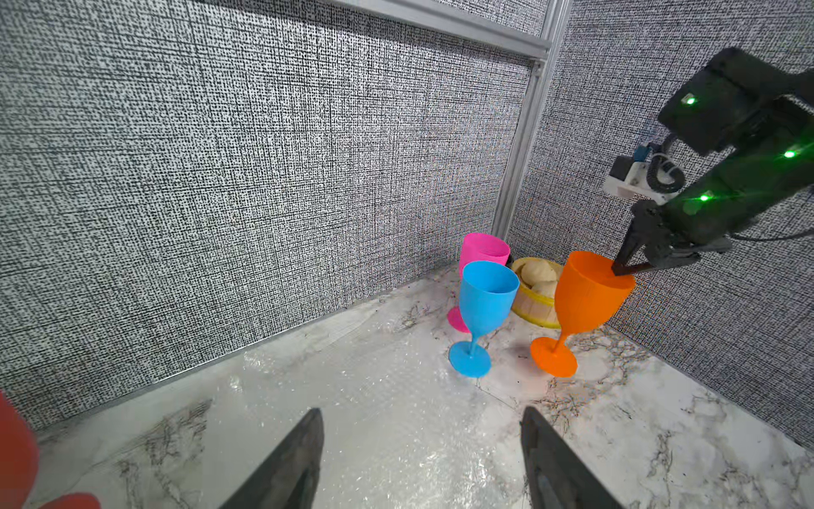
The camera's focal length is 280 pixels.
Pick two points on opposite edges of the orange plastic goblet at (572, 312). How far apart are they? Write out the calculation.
Actual size ≈ 18.7 cm
Edge pixels: (537, 364), (610, 259)
Size in the image = √((610 - 537)² + (364 - 259)²) = 128 px
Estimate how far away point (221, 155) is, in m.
0.371
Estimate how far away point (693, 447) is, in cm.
41.0
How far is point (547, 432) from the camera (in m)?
0.080
